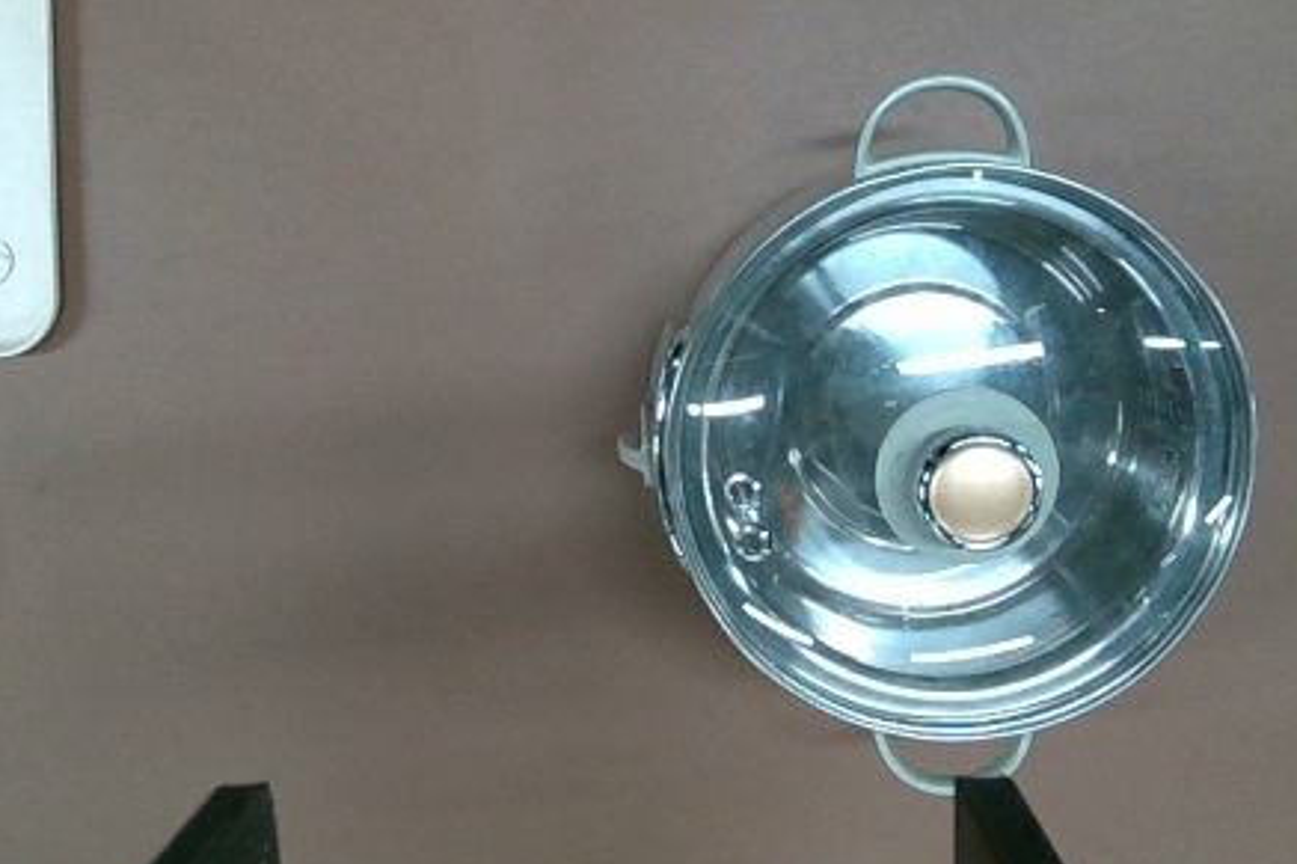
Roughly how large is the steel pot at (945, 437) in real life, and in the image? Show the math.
True size ≈ 24.5 cm
Opposite edges: (747, 655), (1162, 239)
Size in pixels = √((1162 − 747)² + (655 − 239)²) = 588 px
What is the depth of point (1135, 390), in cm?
52.0
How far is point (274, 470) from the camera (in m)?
0.62
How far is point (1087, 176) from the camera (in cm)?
58.0
